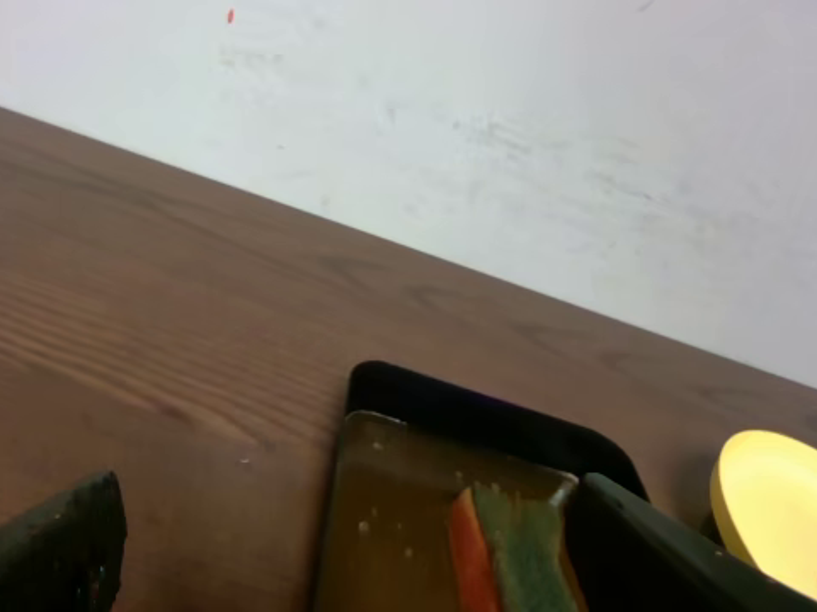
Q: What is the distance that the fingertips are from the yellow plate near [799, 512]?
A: That's about 43.2 cm.
